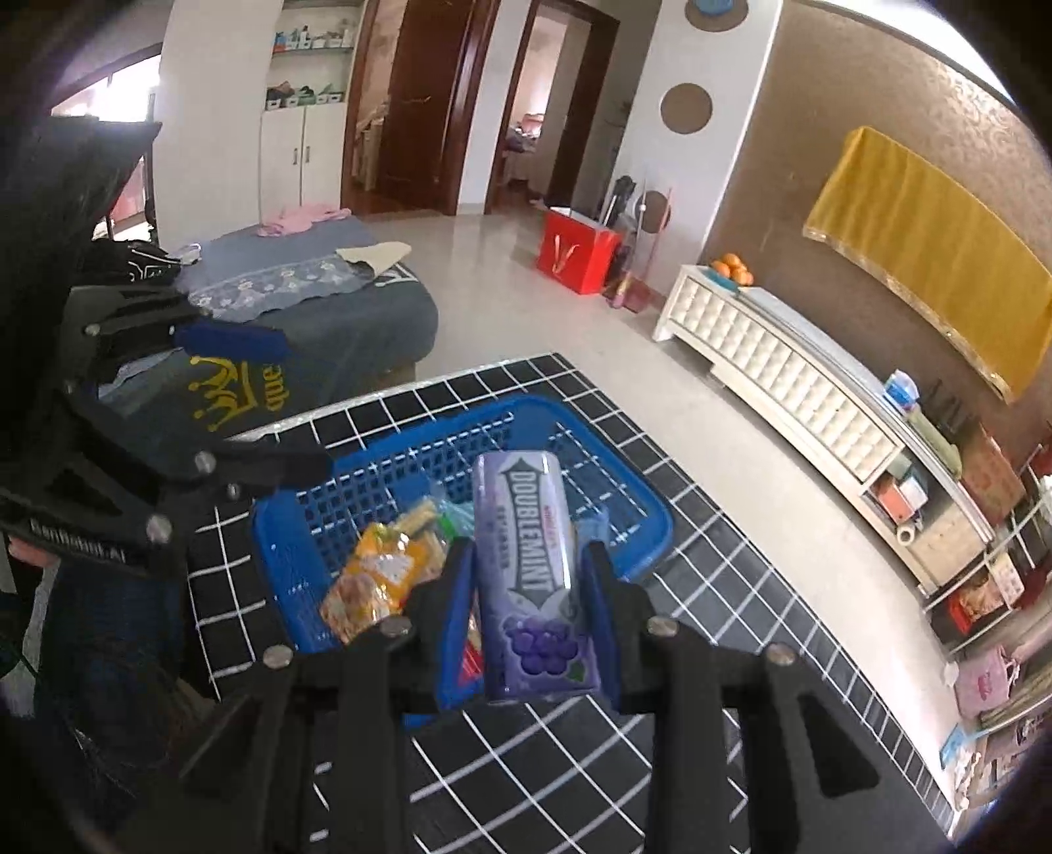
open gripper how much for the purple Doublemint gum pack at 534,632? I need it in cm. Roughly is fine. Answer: 3 centimetres.
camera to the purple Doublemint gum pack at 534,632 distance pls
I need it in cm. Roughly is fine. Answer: 10 centimetres.
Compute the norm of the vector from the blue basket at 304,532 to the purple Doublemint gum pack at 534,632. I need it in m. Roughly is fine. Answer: 0.23 metres.
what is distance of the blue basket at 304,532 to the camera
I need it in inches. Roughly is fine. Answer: 10 inches.
